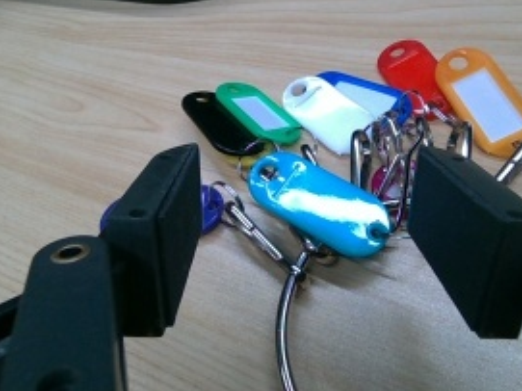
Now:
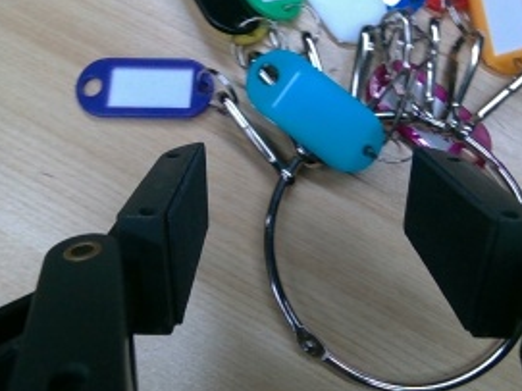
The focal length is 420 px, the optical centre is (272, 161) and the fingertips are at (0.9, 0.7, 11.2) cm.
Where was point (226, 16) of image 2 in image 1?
[232, 143]
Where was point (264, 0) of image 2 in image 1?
[266, 130]
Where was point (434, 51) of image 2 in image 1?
[425, 141]
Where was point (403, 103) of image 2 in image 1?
[406, 191]
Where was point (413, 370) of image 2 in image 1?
out of view
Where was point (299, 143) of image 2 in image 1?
[305, 235]
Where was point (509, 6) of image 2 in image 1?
[489, 100]
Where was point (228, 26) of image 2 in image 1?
[234, 149]
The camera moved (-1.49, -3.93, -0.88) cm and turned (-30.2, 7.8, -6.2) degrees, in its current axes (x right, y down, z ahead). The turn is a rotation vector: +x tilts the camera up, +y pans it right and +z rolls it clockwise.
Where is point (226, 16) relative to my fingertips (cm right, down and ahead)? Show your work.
Same point in image 1: (232, 143)
Lens distortion: small
Without the rotation = (232, 143) rotated by (30.2, -7.8, 6.2) degrees = (175, -121)
Parallax in y = -121 - 16 = -137 px
Pixels from centre = -121 - 161 = -282 px
Depth = (focal length × move down - pixels from centre × move ahead) / parallax = (420 × (-3.93) - (-282) × (-0.88)) / (-137) = (-1650.6 - 248.16) / (-137) = -1898.76 / (-137) = 13.9 cm
Right of the camera = (x - centre x) × depth / focal length = (226 - 272) × 13.9 / 420 = -1.5 cm
Down from the camera = (y - centre y) × depth / focal length = (16 - 161) × 13.9 / 420 = -4.8 cm
Offset = (right, down, depth) - fingertips = (-1.5, -4.8, 13.9) - (0.9, 0.7, 11.2) = (-2.4, -5.5, 2.7) cm
Between the fingers? no
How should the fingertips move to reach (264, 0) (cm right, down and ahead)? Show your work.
Same point in image 1: (266, 130)
Lens distortion: small
Without the rotation = (266, 130) rotated by (30.2, -7.8, 6.2) degrees = (218, -133)
Parallax in y = -133 - 0 = -133 px
Pixels from centre = -133 - 161 = -294 px
Depth = (focal length × move down - pixels from centre × move ahead) / parallax = (420 × (-3.93) - (-294) × (-0.88)) / (-133) = (-1650.6 - 258.72) / (-133) = -1909.32 / (-133) = 14.4 cm
Right of the camera = (x - centre x) × depth / focal length = (264 - 272) × 14.4 / 420 = -0.3 cm
Down from the camera = (y - centre y) × depth / focal length = (0 - 161) × 14.4 / 420 = -5.5 cm
Offset = (right, down, depth) - fingertips = (-0.3, -5.5, 14.4) - (0.9, 0.7, 11.2) = (-1.2, -6.2, 3.2) cm
Between the fingers? no
